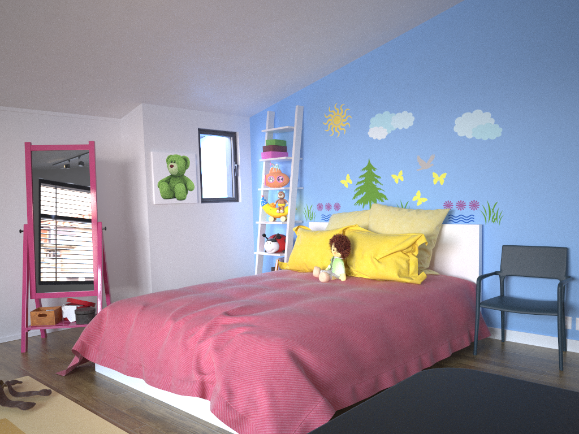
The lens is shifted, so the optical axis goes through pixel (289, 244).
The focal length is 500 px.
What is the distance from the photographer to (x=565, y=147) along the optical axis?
313cm

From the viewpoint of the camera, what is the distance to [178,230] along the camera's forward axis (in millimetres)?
4460

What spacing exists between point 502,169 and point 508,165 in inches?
1.7

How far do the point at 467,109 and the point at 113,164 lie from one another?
9.60ft

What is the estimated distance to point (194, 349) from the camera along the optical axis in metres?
2.33

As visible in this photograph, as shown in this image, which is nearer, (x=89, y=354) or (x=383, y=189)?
(x=89, y=354)

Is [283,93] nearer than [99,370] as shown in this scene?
No

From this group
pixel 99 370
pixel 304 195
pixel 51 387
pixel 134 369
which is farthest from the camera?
pixel 304 195

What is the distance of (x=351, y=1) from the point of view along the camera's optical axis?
10.5 ft

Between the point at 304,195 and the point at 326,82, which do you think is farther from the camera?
the point at 304,195

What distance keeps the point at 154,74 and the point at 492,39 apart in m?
2.38

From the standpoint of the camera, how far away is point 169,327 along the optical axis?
255 cm

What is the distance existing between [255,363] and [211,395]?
0.29 meters

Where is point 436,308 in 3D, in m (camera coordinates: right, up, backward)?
(0.88, -0.38, -2.99)

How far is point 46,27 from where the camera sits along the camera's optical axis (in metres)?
2.83

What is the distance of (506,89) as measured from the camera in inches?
131

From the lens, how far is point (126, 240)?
177 inches

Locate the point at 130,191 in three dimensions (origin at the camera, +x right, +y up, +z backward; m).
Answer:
(-1.39, 0.47, -4.38)

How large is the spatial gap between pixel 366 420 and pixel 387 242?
2766 millimetres

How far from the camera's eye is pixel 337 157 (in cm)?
433

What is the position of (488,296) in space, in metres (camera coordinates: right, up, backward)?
(1.41, -0.37, -3.54)

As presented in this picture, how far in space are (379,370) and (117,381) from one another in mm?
1509

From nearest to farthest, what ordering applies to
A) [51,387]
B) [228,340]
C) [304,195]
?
[228,340] → [51,387] → [304,195]
